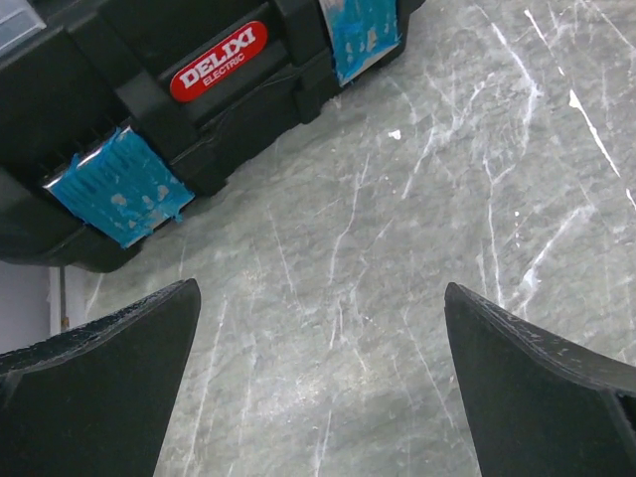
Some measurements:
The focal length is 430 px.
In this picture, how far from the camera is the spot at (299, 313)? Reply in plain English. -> Roughly 37.4 centimetres from the viewpoint.
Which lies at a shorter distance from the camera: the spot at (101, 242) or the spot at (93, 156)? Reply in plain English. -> Looks like the spot at (93, 156).
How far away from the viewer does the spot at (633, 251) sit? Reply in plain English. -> The depth is 35.1 centimetres.
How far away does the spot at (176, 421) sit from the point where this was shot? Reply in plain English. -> It's 35.7 centimetres away.
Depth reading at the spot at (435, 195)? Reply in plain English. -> 39.4 centimetres.
